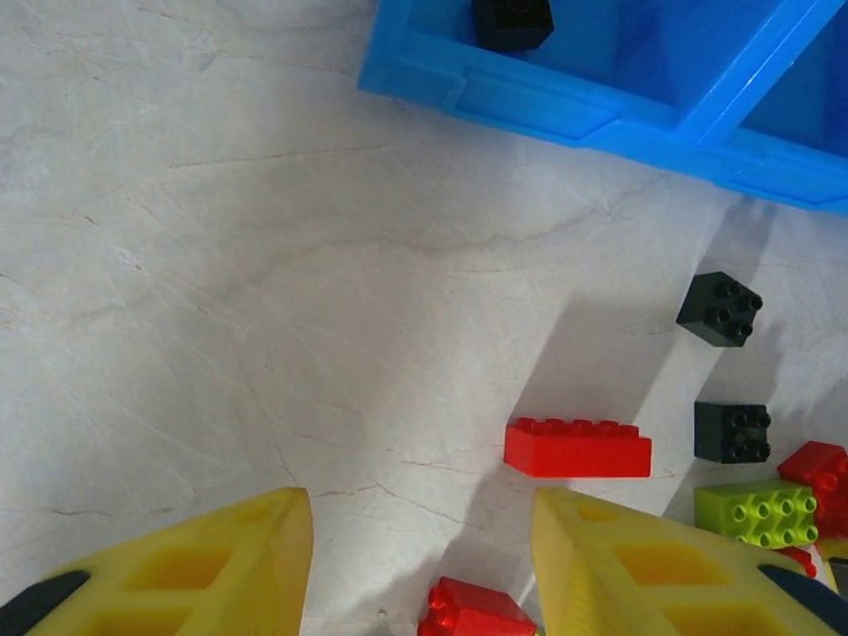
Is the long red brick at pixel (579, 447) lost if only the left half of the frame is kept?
Yes.
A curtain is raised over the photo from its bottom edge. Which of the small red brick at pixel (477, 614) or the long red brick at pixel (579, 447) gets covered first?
The small red brick.
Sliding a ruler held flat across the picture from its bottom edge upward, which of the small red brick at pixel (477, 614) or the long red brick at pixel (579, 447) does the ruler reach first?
The small red brick.
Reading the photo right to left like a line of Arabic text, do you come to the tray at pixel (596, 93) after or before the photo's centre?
Before.
